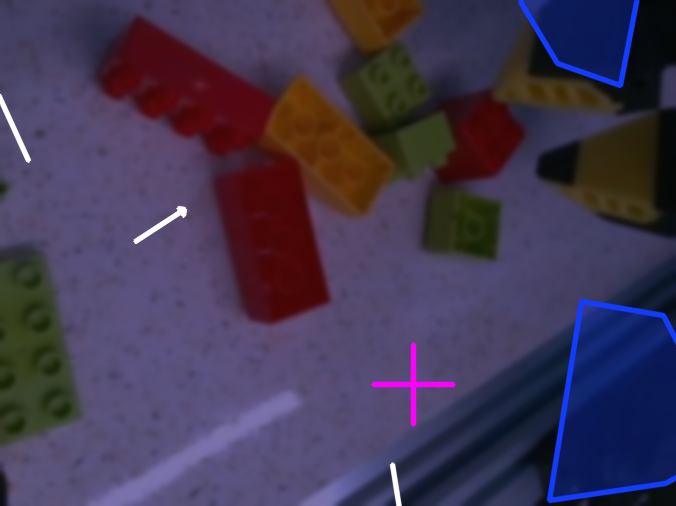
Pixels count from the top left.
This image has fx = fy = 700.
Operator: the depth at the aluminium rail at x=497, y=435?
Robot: It's about 38.5 cm away.
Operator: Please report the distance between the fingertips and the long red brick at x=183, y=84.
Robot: Distance is 19.6 cm.
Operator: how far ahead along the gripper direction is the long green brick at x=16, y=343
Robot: 13.0 cm forward.
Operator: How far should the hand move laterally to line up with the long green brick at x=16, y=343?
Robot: Roughly 11.0 cm to the left for the long green brick at x=16, y=343.
